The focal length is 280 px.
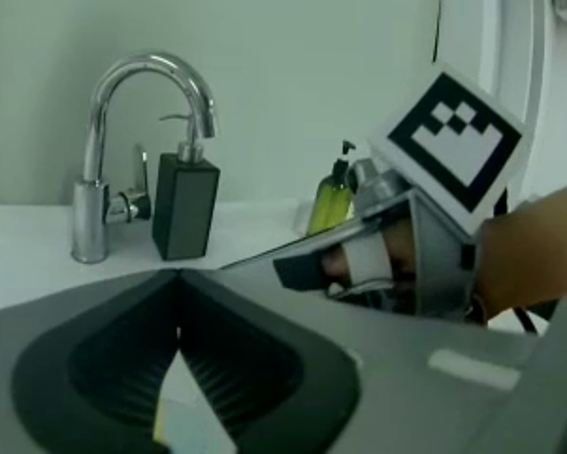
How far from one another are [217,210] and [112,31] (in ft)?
1.241

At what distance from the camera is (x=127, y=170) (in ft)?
1.658

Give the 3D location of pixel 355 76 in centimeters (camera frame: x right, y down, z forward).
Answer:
(23.8, -43.0, 80.1)

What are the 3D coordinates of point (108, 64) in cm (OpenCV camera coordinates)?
(-30.2, -28.2, 38.0)

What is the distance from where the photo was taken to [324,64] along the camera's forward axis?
70.7cm

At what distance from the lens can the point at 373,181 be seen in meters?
0.156

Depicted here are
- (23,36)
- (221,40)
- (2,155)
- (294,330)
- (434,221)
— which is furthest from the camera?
(221,40)

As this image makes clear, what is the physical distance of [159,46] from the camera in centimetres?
42.2

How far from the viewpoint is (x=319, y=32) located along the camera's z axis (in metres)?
0.648

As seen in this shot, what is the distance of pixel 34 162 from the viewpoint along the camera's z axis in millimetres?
379

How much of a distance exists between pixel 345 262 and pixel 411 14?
1.139 m

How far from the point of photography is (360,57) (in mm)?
784

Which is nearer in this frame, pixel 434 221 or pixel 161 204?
pixel 434 221

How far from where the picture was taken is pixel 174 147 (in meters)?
0.547

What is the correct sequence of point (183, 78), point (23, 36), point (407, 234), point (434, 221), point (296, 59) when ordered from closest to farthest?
1. point (434, 221)
2. point (407, 234)
3. point (183, 78)
4. point (23, 36)
5. point (296, 59)

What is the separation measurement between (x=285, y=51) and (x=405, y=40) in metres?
0.584

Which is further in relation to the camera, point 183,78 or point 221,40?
point 221,40

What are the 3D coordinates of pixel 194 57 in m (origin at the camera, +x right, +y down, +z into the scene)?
(-0.162, -0.335, 0.479)

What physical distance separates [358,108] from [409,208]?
831 millimetres

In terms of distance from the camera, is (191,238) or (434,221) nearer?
(434,221)

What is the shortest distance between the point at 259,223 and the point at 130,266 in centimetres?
23.7

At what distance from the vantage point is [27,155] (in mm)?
363

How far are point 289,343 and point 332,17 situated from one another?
2.714 ft
